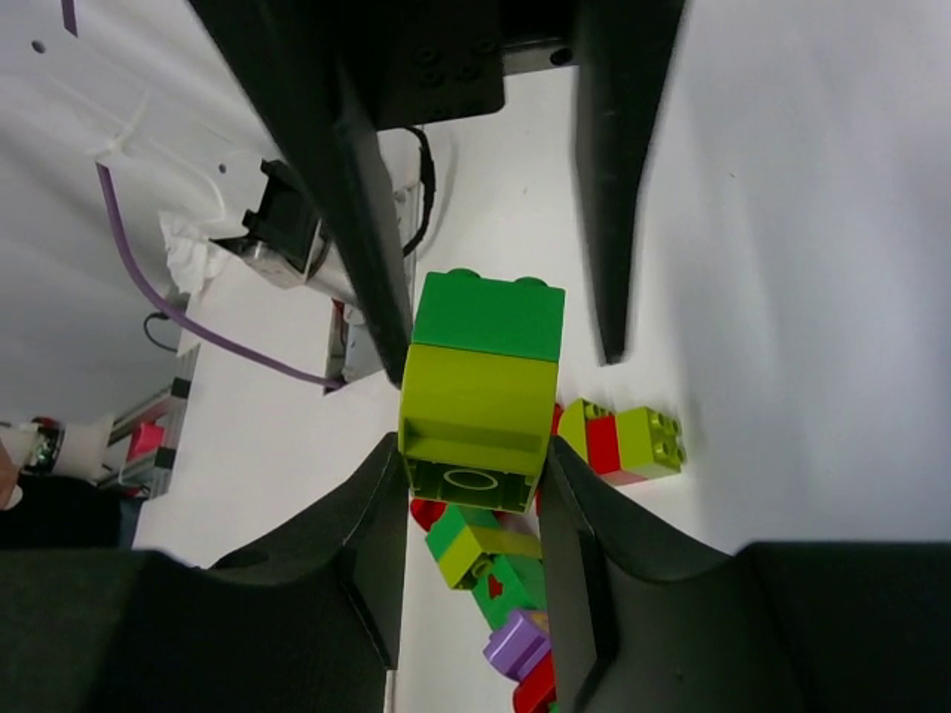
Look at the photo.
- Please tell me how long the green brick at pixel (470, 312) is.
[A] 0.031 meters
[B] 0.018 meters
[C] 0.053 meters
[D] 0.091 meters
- A
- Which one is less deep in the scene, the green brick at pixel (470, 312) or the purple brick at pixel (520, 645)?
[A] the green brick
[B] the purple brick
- A
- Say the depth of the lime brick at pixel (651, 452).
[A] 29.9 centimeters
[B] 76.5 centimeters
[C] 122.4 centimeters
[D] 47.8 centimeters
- A
